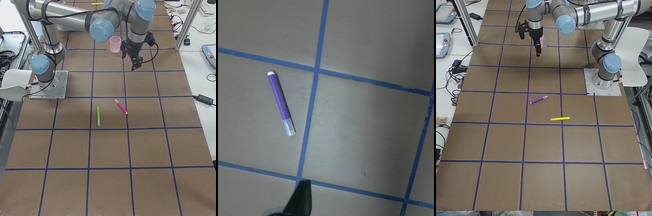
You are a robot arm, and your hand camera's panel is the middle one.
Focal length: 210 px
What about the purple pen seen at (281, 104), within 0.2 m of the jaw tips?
no
